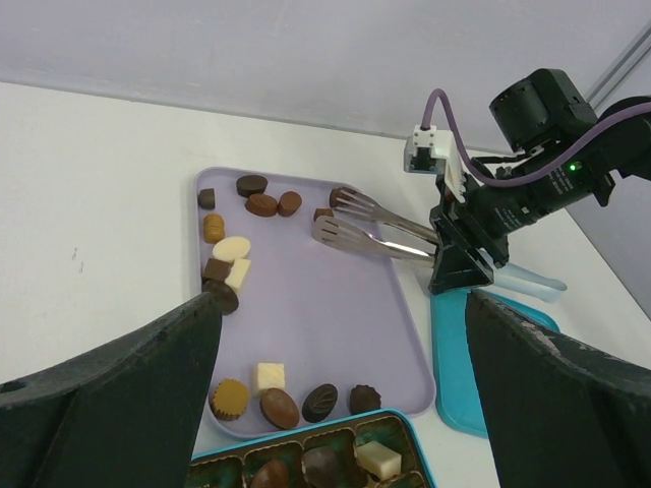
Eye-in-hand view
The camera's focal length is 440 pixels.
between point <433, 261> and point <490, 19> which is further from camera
Point <490, 19>
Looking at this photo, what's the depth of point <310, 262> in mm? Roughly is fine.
Approx. 484 mm
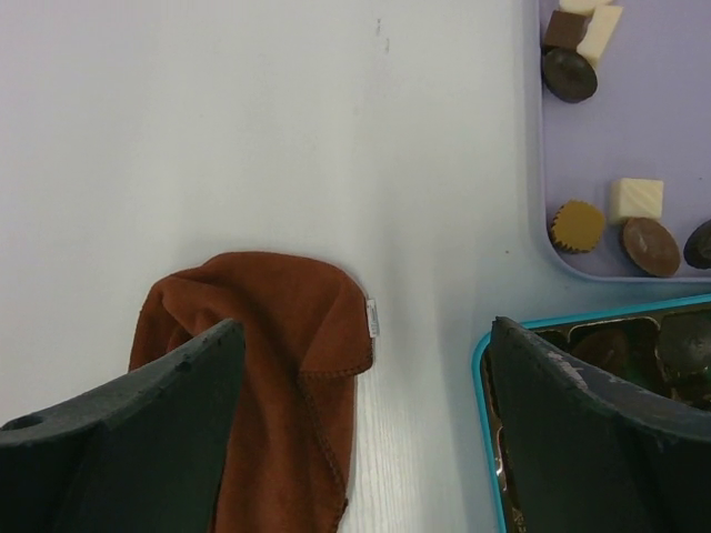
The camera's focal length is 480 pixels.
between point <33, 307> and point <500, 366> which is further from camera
Point <33, 307>
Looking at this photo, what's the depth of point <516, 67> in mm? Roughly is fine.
Approx. 308 mm
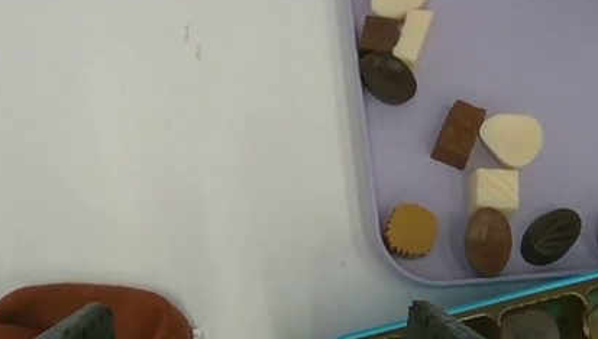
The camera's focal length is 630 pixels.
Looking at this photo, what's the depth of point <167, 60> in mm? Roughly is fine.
Approx. 406 mm
